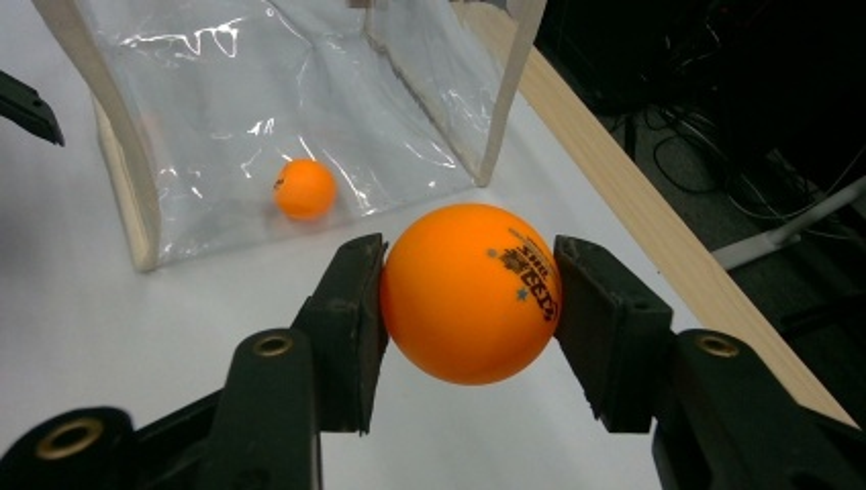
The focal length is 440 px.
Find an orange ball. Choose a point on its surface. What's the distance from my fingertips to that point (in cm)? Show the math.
Where the fingertips would meet: at (466, 278), depth ≈ 11.2 cm
Orange ball: at (470, 299), depth ≈ 8.2 cm
Ahead = object depth - fingertip depth = 8.2 - 11.2 = -3.0 cm
Right of the fingertips ≈ -0.2 cm
Down from the fingertips ≈ 0.2 cm
Distance = √(ahead² + right² + down²) = √((-3.0)² + (-0.2)² + 0.2²) = 3.0 cm
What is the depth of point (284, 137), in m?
0.332
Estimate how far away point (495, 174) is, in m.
0.369
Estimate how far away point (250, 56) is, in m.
0.364
